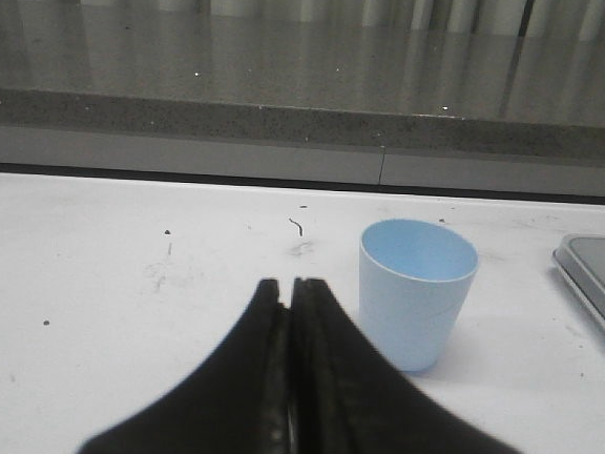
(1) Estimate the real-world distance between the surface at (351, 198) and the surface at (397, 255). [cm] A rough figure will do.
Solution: Roughly 21cm.
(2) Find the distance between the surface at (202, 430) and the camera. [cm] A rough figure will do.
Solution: The surface at (202, 430) sits about 6cm away.
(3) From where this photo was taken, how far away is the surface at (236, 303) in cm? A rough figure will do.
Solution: That's 40cm.
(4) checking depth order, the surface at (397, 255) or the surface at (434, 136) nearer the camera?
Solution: The nearer one is the surface at (397, 255).
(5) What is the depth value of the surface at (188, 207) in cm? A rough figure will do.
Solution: Close to 53cm.
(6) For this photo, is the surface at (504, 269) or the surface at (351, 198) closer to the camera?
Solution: The surface at (504, 269) is closer to the camera.
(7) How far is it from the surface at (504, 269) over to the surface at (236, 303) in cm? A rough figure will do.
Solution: Straight line: 24cm.
